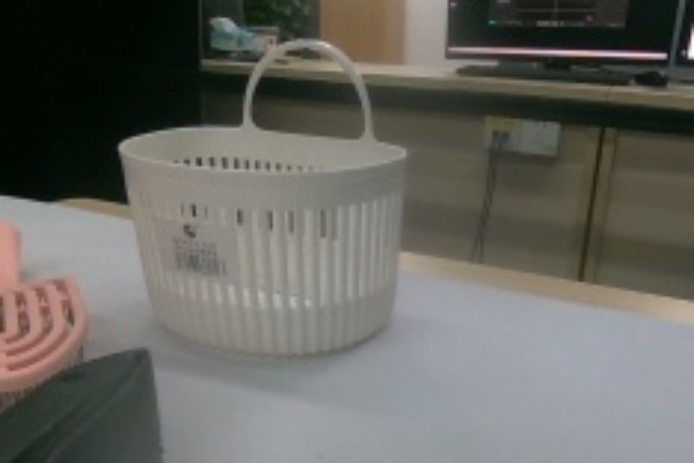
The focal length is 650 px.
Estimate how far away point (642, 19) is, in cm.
159.9
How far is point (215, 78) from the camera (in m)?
1.436
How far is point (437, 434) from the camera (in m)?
0.284
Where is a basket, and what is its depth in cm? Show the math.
Pixel: (268, 244)
Endpoints: (137, 231), (405, 176)
Size in the image = √((405 − 137)² + (231 − 176)²) = 274 px
Actual size ≈ 14.3 cm
Depth = focal length × actual size / size in the image = 650 × 14.3 / 274 = 33.9 cm
